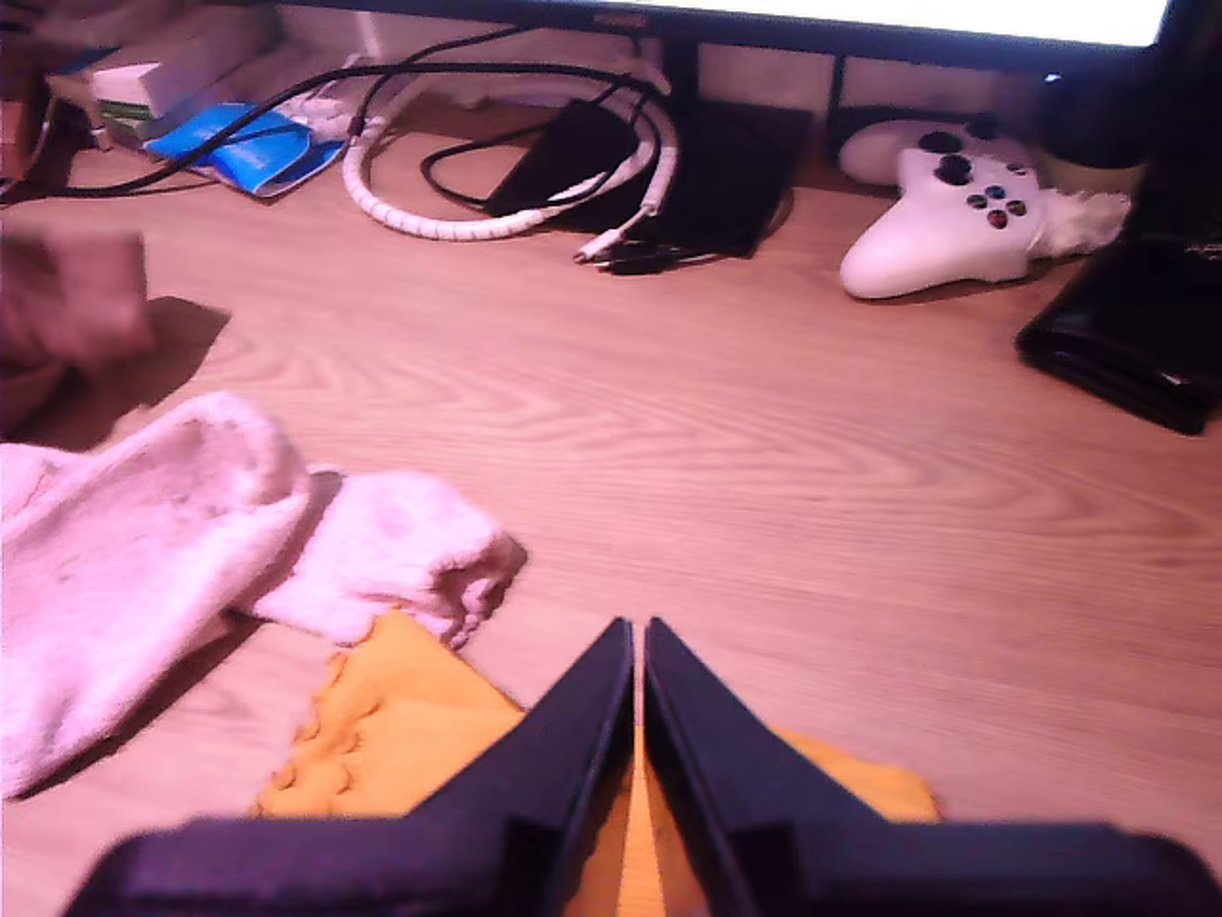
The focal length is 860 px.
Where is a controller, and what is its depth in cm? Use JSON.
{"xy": [965, 220], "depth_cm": 45.3}
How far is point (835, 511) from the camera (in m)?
0.381
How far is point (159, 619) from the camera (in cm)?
33.1
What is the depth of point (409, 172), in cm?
61.0
